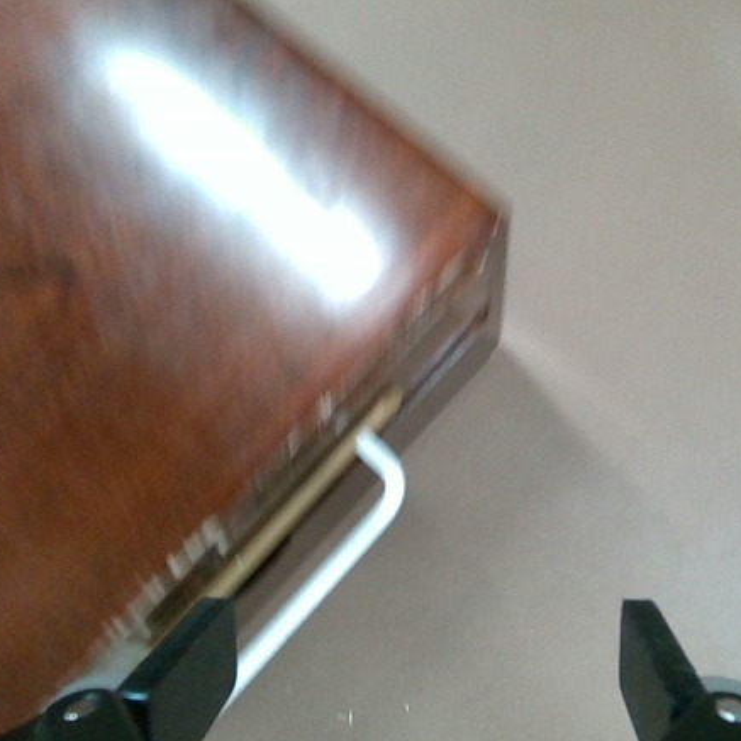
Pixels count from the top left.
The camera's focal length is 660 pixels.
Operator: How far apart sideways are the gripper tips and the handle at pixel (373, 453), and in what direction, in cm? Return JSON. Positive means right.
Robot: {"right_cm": -2.8}
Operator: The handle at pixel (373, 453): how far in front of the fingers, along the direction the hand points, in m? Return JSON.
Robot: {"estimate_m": 0.105}
